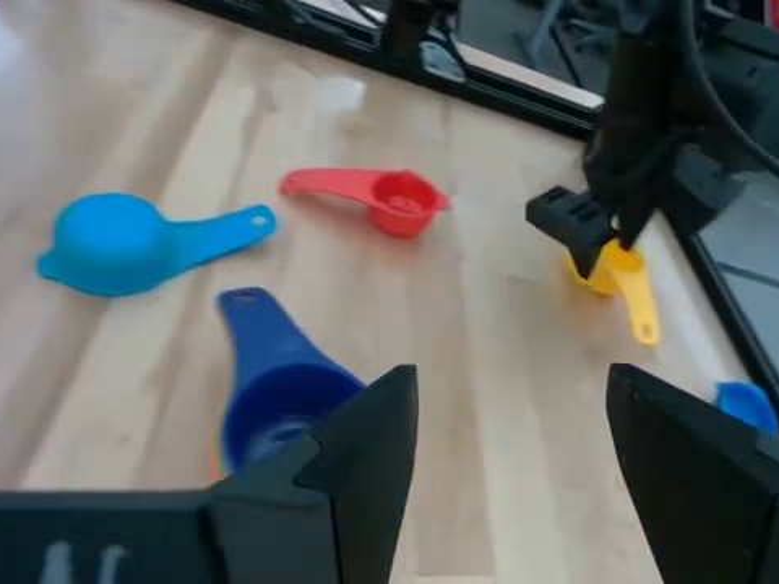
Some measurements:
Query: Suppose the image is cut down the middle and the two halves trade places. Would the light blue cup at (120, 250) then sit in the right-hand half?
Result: Yes.
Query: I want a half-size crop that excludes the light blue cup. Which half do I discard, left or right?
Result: Left.
